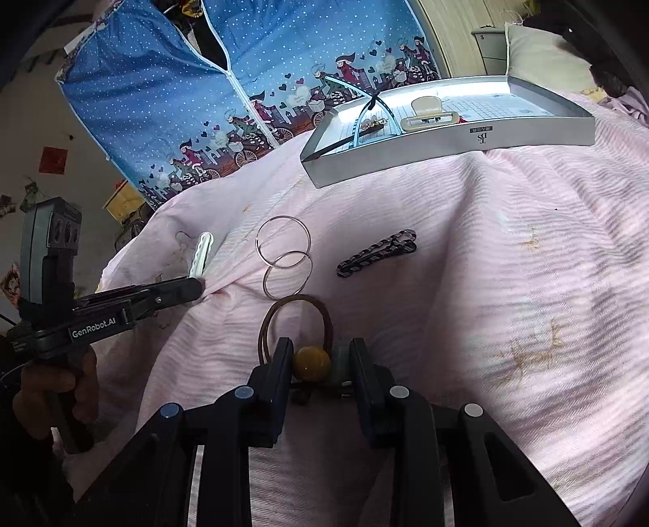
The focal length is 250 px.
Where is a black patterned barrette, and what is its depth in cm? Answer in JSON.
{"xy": [377, 253], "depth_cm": 15.6}
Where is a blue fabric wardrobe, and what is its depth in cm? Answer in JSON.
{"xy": [162, 101], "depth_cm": 68.0}
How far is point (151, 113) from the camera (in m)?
0.704
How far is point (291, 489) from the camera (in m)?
0.082
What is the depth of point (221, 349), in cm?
16.4
